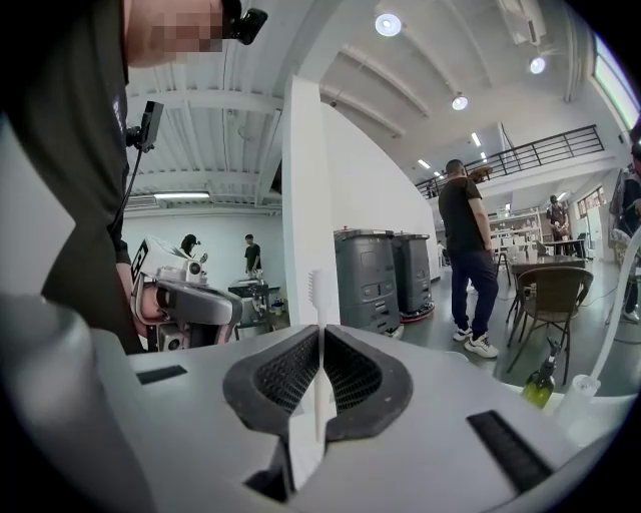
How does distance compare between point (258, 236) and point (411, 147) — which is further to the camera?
point (411, 147)

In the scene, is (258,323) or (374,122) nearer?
(258,323)

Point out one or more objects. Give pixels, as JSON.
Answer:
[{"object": "thin white toothbrush", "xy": [319, 331]}]

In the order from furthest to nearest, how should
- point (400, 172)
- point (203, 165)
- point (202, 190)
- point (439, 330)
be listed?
point (400, 172) > point (202, 190) > point (203, 165) > point (439, 330)

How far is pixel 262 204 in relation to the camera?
376.4cm

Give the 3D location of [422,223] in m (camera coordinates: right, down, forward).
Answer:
(2.228, -0.634, 3.026)

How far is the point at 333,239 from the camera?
84.2 centimetres

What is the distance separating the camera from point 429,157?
5.057 m

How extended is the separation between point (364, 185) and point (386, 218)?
64.1 centimetres

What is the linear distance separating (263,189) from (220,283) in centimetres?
263.6

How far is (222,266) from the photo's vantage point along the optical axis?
3.575m

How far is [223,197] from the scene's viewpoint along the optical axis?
11.231 ft

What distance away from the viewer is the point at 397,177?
2755mm

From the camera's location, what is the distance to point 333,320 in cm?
80.9

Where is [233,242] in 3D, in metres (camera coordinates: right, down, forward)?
(-2.422, -0.248, 3.761)

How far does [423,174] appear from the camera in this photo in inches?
248.79

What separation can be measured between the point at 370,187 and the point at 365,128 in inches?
152.87

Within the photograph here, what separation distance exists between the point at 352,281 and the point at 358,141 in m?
2.520
